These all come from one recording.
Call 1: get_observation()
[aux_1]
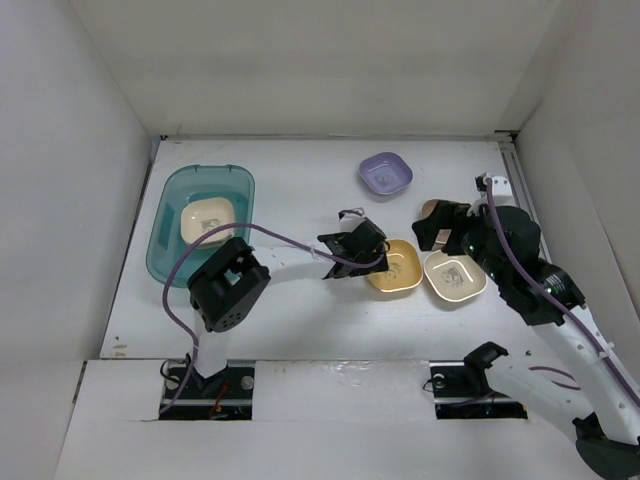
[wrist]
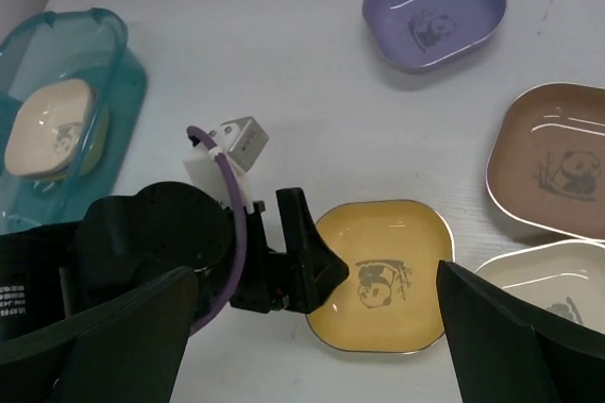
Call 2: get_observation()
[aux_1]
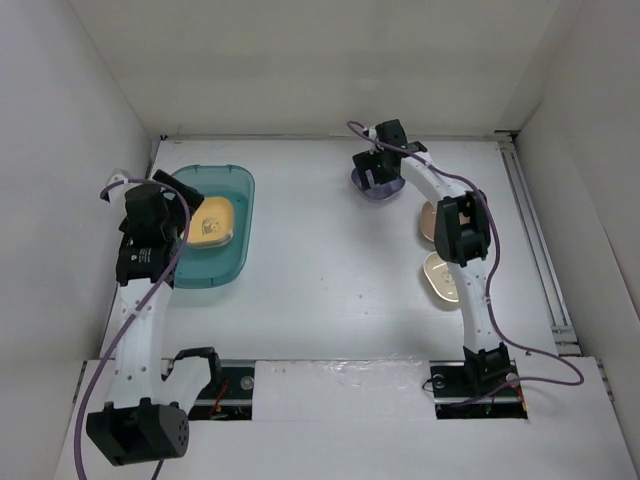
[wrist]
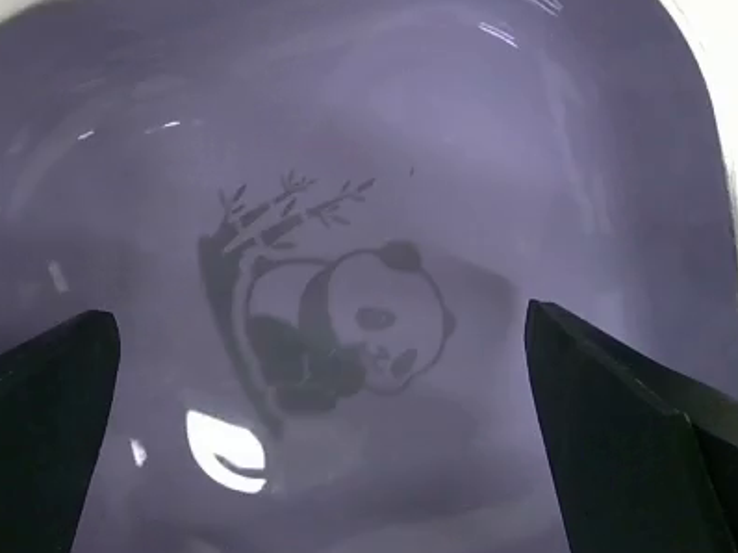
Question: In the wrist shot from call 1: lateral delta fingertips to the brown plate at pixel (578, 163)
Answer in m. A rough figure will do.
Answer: 0.24 meters to the right.

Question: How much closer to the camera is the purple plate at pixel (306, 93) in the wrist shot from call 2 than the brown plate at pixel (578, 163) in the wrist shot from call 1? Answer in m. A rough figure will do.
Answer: 0.24 meters.

